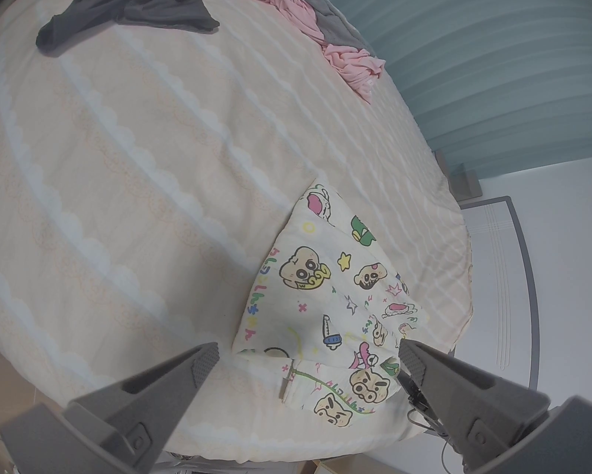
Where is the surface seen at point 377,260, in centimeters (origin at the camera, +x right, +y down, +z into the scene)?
(10.8, 3.1, 24.2)

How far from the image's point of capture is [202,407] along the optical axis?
11.9 cm

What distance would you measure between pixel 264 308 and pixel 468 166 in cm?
190.7

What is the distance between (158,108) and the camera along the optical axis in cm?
14.1

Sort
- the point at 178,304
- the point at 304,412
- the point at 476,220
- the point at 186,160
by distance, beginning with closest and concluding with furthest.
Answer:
the point at 178,304, the point at 186,160, the point at 304,412, the point at 476,220

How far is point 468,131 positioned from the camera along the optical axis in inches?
38.94

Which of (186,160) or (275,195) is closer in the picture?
(186,160)

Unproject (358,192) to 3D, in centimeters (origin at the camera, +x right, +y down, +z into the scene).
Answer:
(10.6, -7.7, 31.6)

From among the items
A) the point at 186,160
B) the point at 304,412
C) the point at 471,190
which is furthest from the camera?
the point at 471,190

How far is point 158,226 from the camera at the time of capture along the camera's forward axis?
13.3 centimetres

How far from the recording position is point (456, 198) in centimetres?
118.7

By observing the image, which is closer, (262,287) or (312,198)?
(262,287)

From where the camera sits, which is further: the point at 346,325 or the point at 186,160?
the point at 346,325

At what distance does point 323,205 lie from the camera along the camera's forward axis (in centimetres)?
22.8

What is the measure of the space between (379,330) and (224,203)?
0.792 ft

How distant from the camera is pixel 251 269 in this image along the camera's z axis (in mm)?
175

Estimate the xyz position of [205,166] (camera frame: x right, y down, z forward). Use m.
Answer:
(-0.084, -0.066, 0.166)

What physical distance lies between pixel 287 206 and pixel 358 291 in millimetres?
134

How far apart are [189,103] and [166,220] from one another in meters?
0.12

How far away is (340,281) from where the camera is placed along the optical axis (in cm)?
19.9

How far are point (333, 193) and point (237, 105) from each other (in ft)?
0.53

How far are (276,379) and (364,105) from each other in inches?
23.66

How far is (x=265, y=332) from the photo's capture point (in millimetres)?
145
